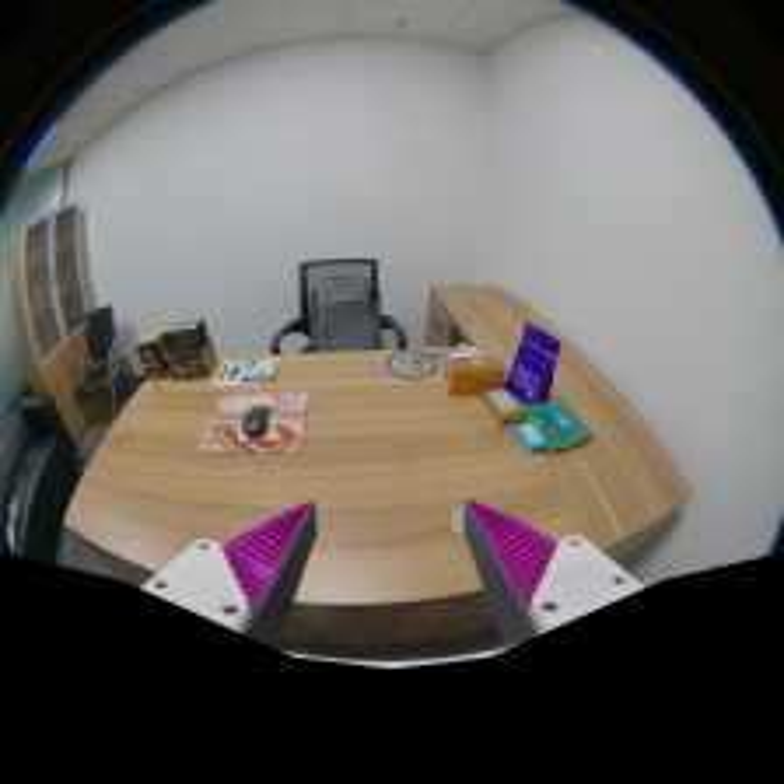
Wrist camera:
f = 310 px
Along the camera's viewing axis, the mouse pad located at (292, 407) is 0.725 m out.
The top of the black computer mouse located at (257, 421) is 0.037 m above the work surface.
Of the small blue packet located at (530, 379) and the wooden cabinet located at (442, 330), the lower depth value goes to the small blue packet.
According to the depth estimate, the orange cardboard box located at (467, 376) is 0.754 m from the camera.
